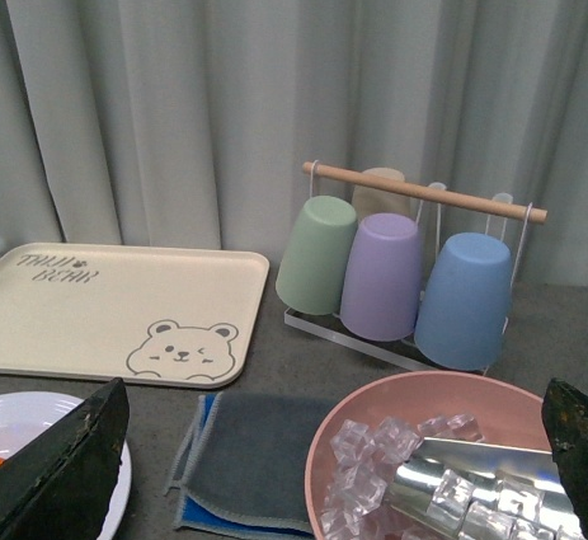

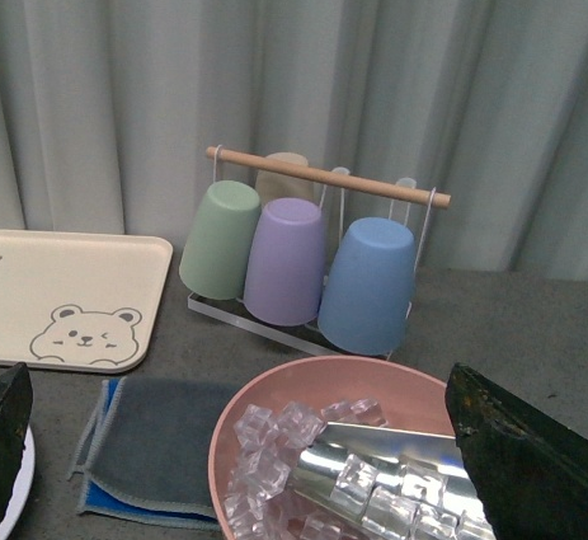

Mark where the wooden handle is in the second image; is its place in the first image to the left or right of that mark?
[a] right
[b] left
[a] right
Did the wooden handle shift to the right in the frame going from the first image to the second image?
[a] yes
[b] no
[b] no
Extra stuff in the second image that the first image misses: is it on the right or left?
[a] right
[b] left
[a] right
